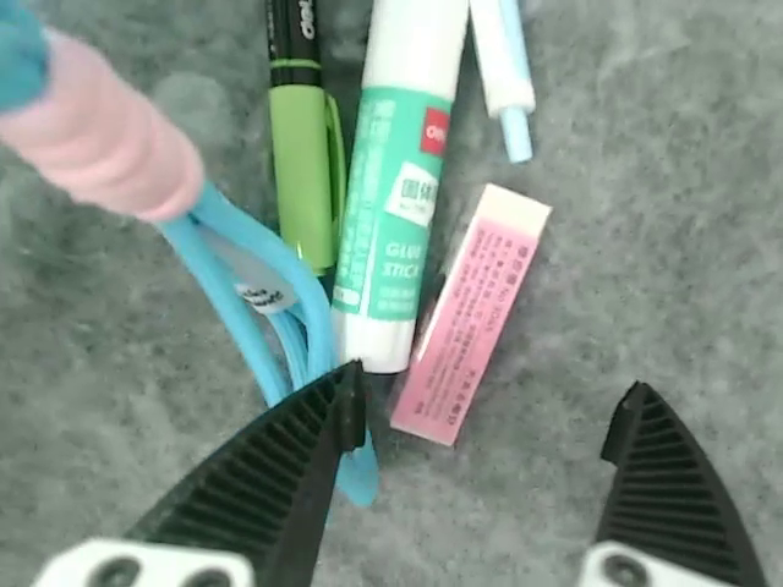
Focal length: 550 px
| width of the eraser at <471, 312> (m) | 0.017 |
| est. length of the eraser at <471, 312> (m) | 0.063 |
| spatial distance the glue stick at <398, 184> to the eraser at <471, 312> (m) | 0.035 |
